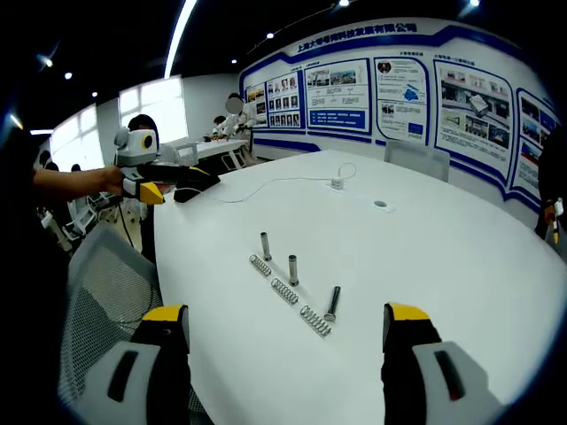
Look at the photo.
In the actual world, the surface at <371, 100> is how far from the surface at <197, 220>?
232.1 cm
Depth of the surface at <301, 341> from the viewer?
20.5 cm
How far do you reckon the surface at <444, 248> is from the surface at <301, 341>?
37.8 cm
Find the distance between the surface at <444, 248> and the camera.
31.8 cm
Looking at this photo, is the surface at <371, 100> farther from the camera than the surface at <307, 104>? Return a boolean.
false
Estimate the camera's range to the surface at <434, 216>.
43.4 cm
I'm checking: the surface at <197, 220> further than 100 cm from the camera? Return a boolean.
false
